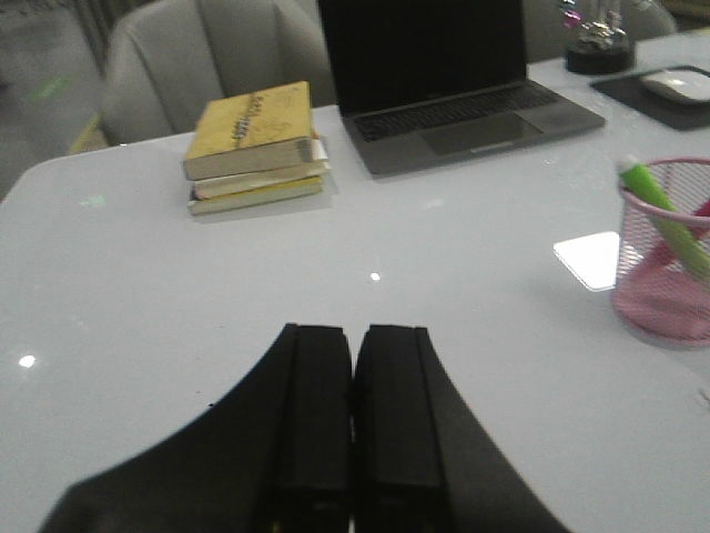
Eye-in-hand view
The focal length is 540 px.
1. hey which is further back, the surface at column 538, row 302 or the surface at column 557, row 512
That would be the surface at column 538, row 302.
2. Let me know how far beyond the surface at column 467, row 474 the surface at column 153, row 160 sits along the viewing direction.
It's 0.724 metres deeper.
3. Could you figure out which of the surface at column 288, row 64 and the surface at column 488, row 228 is farther away?
Probably the surface at column 288, row 64.
4. Using depth, how far is the surface at column 255, row 463 from the surface at column 153, row 160?
roughly 0.793 metres
5. If I'm looking through this camera, how far away is the surface at column 255, row 463?
It's about 0.072 metres away.
6. Straight-line distance, the surface at column 488, row 228 to the surface at column 467, row 474?
Roughly 0.465 metres in a straight line.
7. Please give distance of the surface at column 557, row 512 from the surface at column 288, row 64.
~1.006 metres
